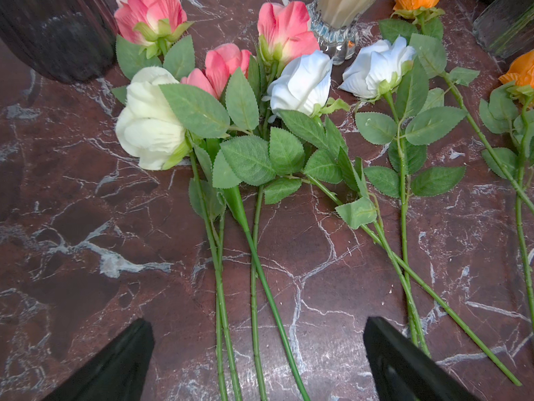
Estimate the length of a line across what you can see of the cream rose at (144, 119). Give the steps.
Actual size ≈ 4.9 cm
Endpoints: (116, 124), (175, 115)
Size in the image = √((175 − 116)² + (124 − 115)²) = 60 px
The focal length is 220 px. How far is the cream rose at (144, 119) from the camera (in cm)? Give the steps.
Depth = focal length × actual size / size in the image = 220 × 4.9 / 60 = 18.0 cm
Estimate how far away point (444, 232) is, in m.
0.275
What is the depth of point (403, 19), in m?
0.344
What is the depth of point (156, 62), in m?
0.258
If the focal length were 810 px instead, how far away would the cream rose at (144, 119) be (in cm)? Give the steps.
Depth = focal length × actual size / size in the image = 810 × 4.9 / 60 = 66.2 cm
